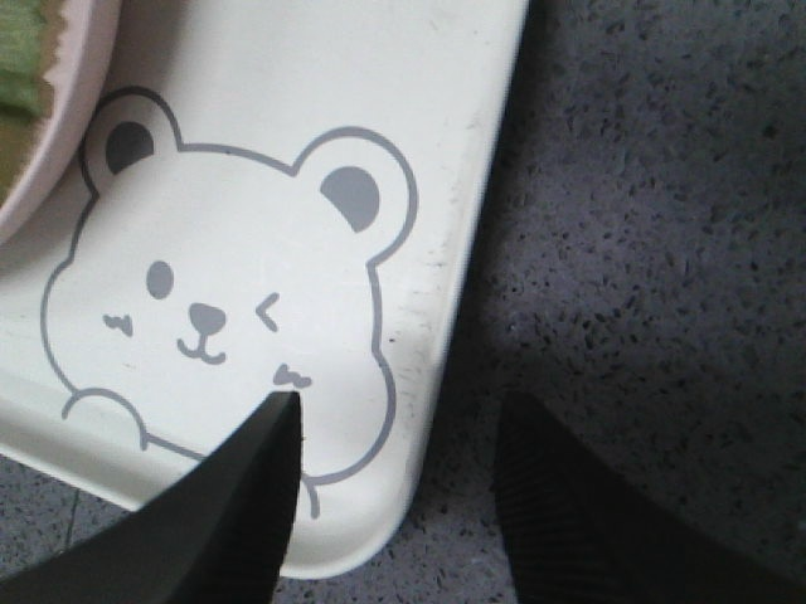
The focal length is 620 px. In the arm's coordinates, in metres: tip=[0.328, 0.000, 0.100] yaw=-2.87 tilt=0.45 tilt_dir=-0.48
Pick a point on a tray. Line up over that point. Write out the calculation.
Tray: pixel (253, 232)
Spot straight below the gripper: (439, 401)
Offset right in the picture ≈ -0.055 m
Offset up in the picture ≈ 0.039 m
Picture right, in the arm's axes = (cos(yaw), sin(yaw)) = (cos(-2.87), sin(-2.87)) = (-0.963, -0.268)
Picture up, in the arm's axes = (-sin(yaw), cos(yaw)) = (0.268, -0.963)
Move = offset right × picture right + offset up × picture up = -0.055 × (-0.963, -0.268) + 0.039 × (0.268, -0.963) = (0.063, -0.023) m
New position = tip + move = (0.328, 0.000) + (0.063, -0.023) = (0.391, -0.023) m
Length of the move = √(0.063² + (-0.023)²) = 0.067 m
Lined up already (within 0.02 m)? 0.067 ≥ 0.02, so no
